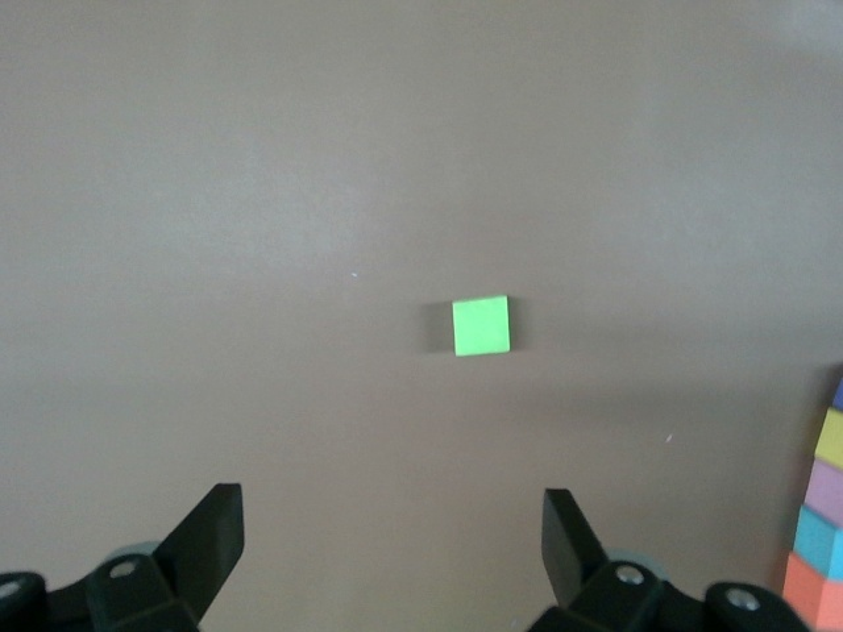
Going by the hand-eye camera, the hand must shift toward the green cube up.
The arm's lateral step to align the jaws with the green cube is 2.8 inches to the right.
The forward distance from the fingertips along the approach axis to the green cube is 15.7 inches.
